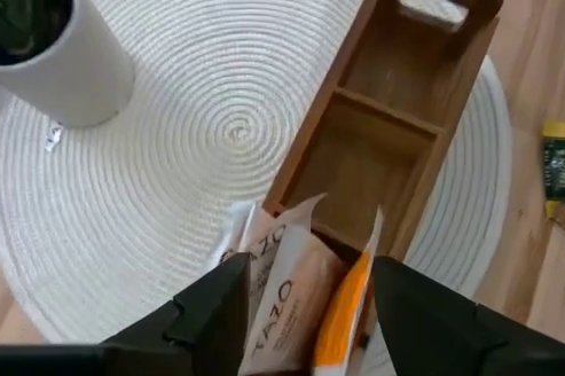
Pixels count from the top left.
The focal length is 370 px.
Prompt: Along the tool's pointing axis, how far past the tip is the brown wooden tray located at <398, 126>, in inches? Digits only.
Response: 4.7

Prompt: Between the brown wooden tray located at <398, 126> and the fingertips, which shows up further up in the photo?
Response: The brown wooden tray located at <398, 126>.

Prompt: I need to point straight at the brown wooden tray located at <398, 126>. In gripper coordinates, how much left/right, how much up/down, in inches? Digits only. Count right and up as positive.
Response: 2.1, 1.1

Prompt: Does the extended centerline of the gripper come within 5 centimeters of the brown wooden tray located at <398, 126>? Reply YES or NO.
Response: NO.

